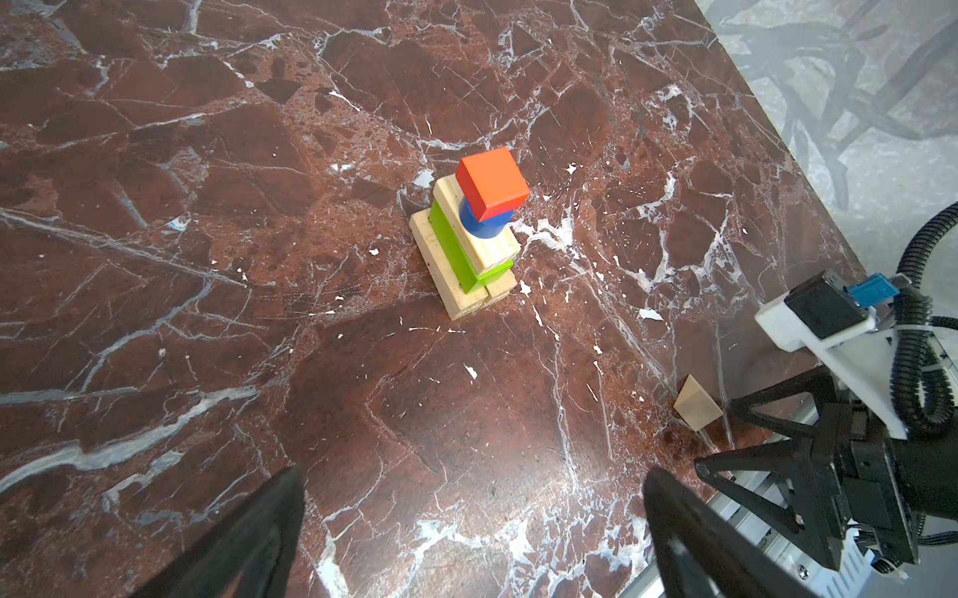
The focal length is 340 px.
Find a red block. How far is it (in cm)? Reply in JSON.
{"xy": [490, 179], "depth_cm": 18.2}
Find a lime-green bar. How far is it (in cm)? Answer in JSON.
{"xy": [470, 281], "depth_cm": 22.5}
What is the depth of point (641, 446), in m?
0.28
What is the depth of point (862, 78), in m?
0.47
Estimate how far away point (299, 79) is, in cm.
27.9
